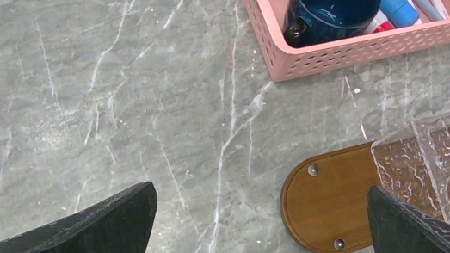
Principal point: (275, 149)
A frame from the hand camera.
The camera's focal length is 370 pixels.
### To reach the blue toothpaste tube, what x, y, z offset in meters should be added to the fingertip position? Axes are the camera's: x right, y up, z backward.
(0.157, 0.188, -0.303)

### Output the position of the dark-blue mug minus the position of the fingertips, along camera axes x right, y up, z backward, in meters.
(0.074, 0.182, -0.284)

